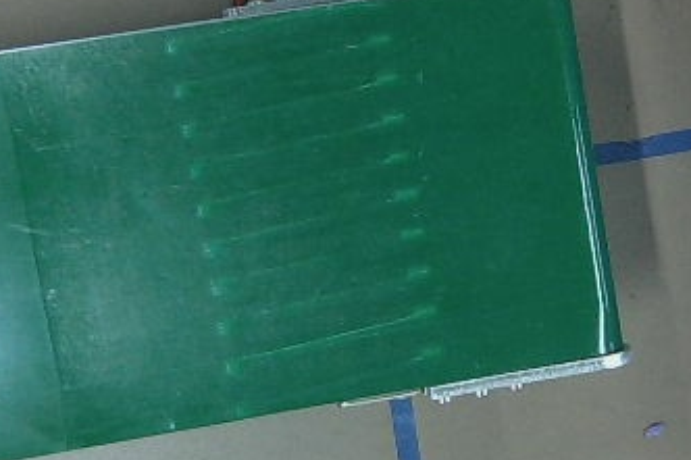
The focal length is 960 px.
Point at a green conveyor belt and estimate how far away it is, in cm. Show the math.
Location: (90, 242)
Opposite edges: (139, 34), (200, 423)
Span in the image = sqrt((200 - 139)^2 + (423 - 34)^2) = 394 px
Real span ≈ 14.6 cm
Depth = focal length * real span / span in the image = 960 * 14.6 / 394 = 35.6 cm
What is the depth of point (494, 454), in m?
0.44
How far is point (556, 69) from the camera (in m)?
0.37
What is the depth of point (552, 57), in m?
0.37
